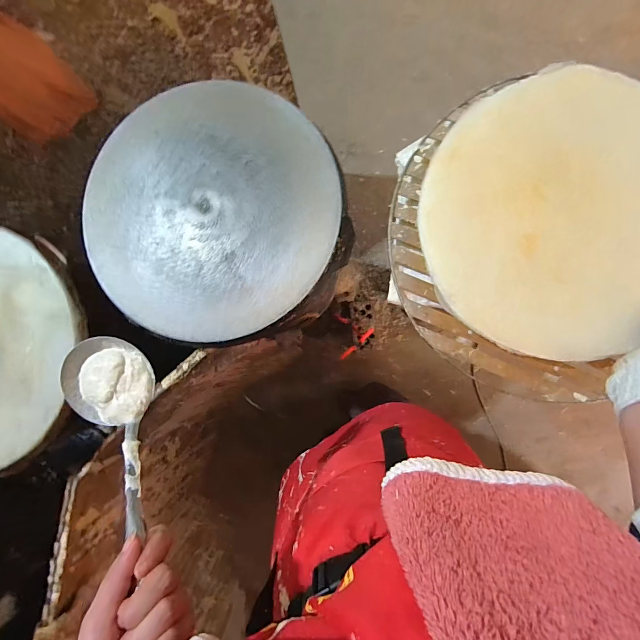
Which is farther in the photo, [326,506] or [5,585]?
[5,585]

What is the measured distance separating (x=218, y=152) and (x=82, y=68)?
12.65 inches

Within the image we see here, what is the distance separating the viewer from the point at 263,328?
503 millimetres

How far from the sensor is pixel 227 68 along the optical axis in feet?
2.463

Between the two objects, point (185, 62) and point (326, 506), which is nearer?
point (326, 506)

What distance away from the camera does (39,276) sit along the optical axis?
538mm

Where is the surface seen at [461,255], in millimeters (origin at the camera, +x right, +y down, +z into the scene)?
(198, -90, 492)

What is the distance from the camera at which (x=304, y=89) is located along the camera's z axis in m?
1.405

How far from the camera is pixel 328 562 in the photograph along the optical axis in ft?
1.125

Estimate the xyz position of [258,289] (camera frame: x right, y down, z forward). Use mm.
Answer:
(-88, -44, 502)

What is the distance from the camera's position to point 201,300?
506 mm

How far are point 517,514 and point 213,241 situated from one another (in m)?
0.463

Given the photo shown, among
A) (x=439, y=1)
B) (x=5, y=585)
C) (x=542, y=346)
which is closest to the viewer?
(x=542, y=346)

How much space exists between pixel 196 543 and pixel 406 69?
1.974 m

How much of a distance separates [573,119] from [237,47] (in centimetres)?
63.7

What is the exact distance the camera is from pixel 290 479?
2.661ft

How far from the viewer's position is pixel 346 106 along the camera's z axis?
4.872 ft

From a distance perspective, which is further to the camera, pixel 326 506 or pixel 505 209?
pixel 505 209

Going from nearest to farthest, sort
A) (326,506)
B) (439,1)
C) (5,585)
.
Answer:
(326,506)
(5,585)
(439,1)

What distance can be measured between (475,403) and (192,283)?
1165 millimetres

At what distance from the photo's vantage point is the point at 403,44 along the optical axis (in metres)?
1.427

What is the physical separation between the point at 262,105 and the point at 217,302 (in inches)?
11.33

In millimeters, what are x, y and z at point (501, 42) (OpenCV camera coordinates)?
(719, -1097, 1395)
